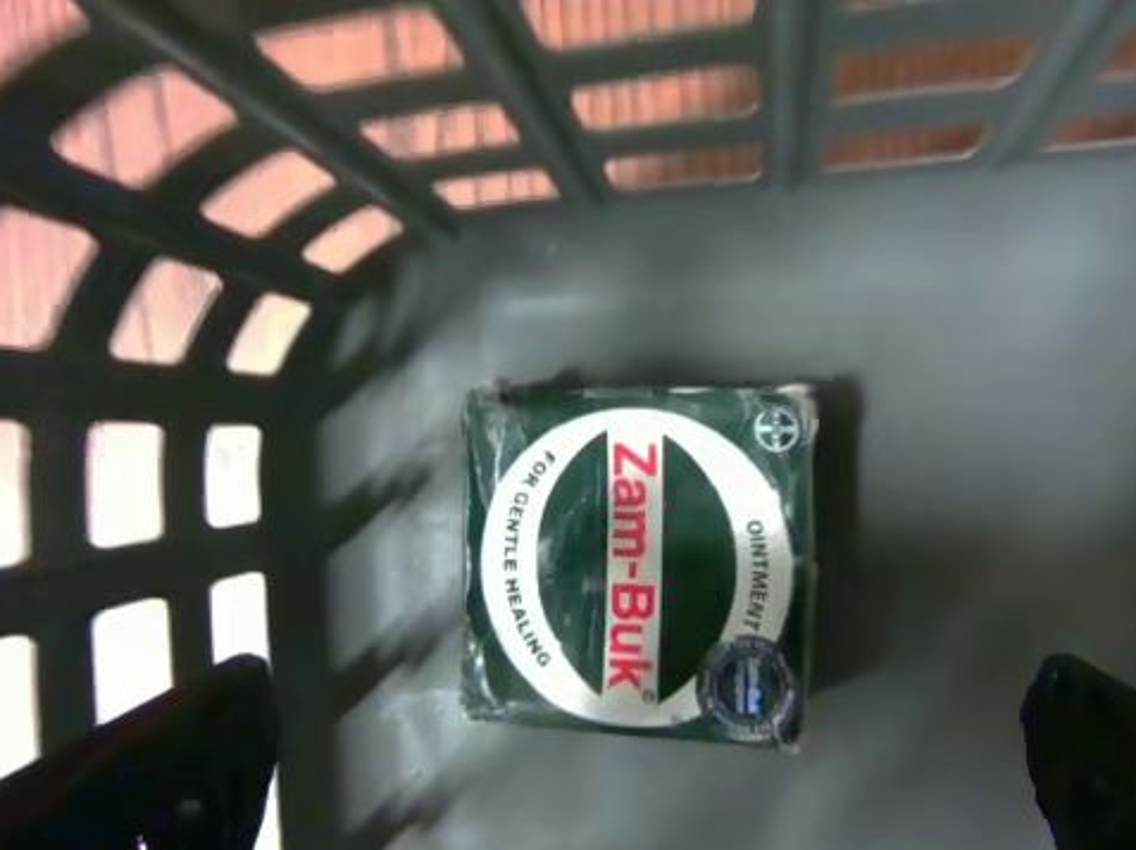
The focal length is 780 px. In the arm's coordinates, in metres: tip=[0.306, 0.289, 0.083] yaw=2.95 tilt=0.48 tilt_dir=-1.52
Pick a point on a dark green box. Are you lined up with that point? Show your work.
Dark green box: at (641, 486)
Where the gripper would land: (665, 627)
Gap right in the image ≈ -0.005 m
Gap up in the image ≈ 0.024 m
Image right, in the arm's axes = (cos(yaw), sin(yaw)) = (cos(2.95), sin(2.95)) = (-0.982, 0.190)
Image up, in the arm's axes = (-sin(yaw), cos(yaw)) = (-0.190, -0.982)
Move = gap right · image right + gap up · image up = -0.005 · (-0.982, 0.190) + 0.024 · (-0.190, -0.982) = (0.000, -0.025) m
Target = tip + move = (0.306, 0.289) + (0.000, -0.025) = (0.306, 0.264) m
Distance to move = √(0.000² + (-0.025)²) = 0.025 m
Lined up (within 0.02 m)? 0.025 ≥ 0.02, so no
